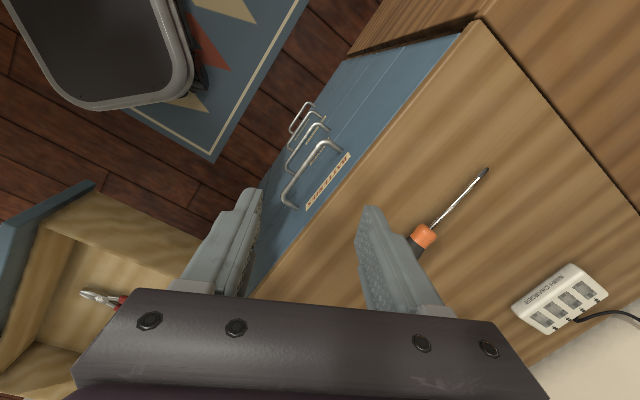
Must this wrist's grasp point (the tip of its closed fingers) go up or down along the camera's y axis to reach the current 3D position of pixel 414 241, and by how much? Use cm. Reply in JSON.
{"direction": "down", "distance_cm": 4.5}

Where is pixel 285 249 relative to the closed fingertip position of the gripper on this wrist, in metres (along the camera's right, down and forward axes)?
(-0.045, 0.063, 0.222)

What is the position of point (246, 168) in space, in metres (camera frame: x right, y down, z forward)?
(-0.337, -0.145, 1.168)

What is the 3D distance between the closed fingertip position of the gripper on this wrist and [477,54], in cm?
25.5

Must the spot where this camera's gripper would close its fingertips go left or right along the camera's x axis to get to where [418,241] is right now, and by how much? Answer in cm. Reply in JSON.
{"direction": "right", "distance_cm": 13.5}

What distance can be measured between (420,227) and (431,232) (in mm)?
15

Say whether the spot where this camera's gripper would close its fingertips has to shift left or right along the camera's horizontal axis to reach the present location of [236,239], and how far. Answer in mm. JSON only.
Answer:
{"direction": "left", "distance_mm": 27}

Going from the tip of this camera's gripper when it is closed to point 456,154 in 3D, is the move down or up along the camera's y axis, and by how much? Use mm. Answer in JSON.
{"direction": "up", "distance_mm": 66}

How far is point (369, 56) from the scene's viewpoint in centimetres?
58.2

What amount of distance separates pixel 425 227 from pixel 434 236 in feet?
0.053

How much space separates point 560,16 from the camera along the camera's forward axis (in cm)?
25.2

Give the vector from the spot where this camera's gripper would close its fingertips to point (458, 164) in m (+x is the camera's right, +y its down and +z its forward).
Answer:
(0.177, -0.054, 0.162)

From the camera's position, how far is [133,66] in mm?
744

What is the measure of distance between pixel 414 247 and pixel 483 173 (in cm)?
12.5

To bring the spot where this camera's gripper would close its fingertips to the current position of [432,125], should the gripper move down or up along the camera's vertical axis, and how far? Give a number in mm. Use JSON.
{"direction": "up", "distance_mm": 95}

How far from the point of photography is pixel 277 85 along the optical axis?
1.025m

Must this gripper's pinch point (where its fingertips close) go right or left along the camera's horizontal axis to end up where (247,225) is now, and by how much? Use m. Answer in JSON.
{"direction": "left", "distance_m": 0.026}

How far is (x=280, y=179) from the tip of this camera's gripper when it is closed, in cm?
58.2

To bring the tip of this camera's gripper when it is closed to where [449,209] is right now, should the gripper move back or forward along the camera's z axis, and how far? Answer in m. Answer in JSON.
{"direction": "forward", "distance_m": 0.176}

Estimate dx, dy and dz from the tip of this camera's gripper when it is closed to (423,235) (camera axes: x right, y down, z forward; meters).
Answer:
(0.141, 0.036, 0.179)
